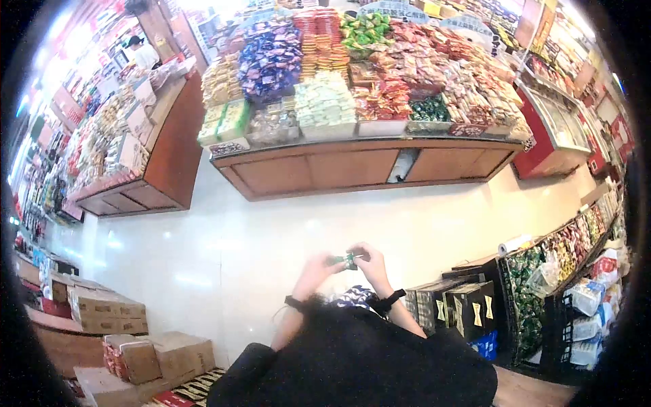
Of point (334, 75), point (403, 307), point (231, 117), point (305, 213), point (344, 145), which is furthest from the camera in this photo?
point (305, 213)

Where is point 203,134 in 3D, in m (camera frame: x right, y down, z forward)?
(-0.675, -0.366, 0.989)

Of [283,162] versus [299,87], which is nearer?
[299,87]

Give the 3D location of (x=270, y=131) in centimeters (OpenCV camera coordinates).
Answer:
(-29.2, -37.1, 108.3)

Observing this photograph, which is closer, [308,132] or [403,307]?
[403,307]

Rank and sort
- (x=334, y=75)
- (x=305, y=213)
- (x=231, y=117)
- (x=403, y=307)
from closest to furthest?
(x=403, y=307) → (x=334, y=75) → (x=231, y=117) → (x=305, y=213)

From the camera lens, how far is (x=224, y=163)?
49.23 inches

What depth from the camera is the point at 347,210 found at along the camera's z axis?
1756mm

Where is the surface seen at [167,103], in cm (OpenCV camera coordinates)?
(-143.9, -88.1, 136.1)

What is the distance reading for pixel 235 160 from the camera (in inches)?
48.31

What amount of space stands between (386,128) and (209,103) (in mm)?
1065

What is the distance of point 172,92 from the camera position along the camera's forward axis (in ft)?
4.763

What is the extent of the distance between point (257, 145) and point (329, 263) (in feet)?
2.858

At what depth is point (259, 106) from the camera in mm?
1085

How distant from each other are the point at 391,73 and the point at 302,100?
0.528m

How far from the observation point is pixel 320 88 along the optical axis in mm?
904

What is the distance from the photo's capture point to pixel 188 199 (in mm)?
1788

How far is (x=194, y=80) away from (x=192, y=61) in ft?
1.063

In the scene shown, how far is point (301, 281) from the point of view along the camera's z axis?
1.578 feet

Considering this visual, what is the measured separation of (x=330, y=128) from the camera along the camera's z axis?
1.050 m

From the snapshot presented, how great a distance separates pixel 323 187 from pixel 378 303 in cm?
108.7

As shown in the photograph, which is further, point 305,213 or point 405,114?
point 305,213

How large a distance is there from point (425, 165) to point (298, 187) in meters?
1.052
